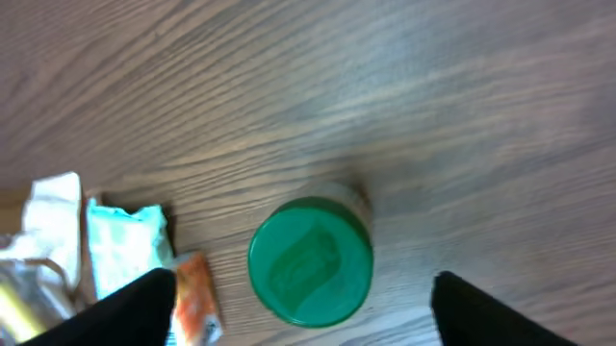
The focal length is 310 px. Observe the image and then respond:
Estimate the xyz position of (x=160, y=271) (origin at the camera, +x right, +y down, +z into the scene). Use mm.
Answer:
(-41, 28, 88)

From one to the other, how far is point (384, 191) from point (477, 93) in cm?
9.1

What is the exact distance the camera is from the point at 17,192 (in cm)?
29.8

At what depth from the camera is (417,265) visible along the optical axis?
0.756 ft

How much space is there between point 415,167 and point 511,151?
0.06m

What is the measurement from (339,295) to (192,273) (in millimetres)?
152

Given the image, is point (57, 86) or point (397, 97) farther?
point (57, 86)

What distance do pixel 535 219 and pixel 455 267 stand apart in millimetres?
62

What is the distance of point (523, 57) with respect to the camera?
0.656 ft

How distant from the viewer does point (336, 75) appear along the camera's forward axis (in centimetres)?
22.6

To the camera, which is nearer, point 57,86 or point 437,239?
point 437,239

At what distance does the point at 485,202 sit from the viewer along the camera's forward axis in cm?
21.5

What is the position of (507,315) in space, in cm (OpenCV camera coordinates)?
(4.2, 3.0, 6.5)

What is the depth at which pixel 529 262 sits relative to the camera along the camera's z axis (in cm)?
21.4

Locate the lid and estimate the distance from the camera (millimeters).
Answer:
[310, 261], 135 millimeters

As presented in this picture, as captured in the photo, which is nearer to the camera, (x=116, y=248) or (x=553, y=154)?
(x=553, y=154)

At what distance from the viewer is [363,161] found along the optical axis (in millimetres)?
230

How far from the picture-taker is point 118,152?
10.74 inches
